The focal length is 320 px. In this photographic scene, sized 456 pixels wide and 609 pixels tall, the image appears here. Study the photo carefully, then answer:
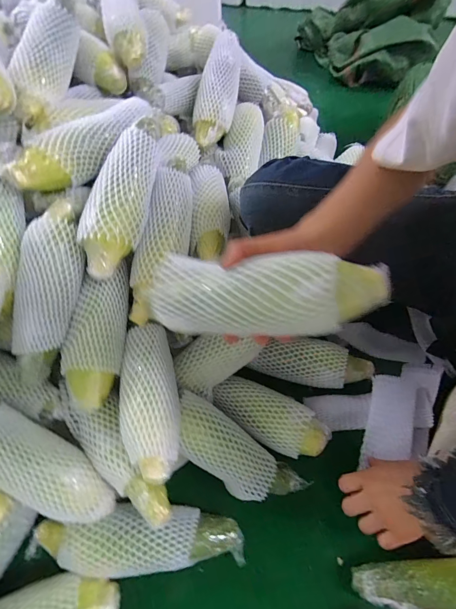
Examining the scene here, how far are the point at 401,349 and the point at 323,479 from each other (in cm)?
26.2

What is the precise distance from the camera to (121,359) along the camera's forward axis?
419mm

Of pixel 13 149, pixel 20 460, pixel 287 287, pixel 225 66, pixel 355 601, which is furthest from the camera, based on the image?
pixel 225 66

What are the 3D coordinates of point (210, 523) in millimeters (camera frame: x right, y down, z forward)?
(-23, 283, 418)

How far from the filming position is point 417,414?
49.5 centimetres

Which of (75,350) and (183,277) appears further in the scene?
(75,350)

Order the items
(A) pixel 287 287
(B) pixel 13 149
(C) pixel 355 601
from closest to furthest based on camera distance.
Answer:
(A) pixel 287 287 < (C) pixel 355 601 < (B) pixel 13 149

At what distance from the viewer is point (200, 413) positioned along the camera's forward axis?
1.373ft

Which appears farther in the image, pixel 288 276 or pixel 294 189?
pixel 294 189

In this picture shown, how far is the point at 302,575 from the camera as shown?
1.389ft

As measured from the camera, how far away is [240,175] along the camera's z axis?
597 millimetres

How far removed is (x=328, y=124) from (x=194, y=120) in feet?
2.27

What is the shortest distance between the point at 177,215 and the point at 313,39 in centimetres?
151.5

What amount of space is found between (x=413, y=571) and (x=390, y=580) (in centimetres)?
2.9

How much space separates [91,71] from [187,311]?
1.768 ft

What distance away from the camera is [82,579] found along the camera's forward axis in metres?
0.38

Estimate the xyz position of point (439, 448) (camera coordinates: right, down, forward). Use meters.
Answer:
(0.301, 0.204, 0.459)

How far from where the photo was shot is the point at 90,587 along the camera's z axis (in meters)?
0.38

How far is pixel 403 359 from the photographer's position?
1.833ft

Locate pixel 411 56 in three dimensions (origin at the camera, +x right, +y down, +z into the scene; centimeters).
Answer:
(64.2, -86.6, 113.0)

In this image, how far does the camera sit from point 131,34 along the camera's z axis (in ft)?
1.85

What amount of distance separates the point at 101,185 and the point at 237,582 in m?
0.54

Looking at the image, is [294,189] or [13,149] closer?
[294,189]
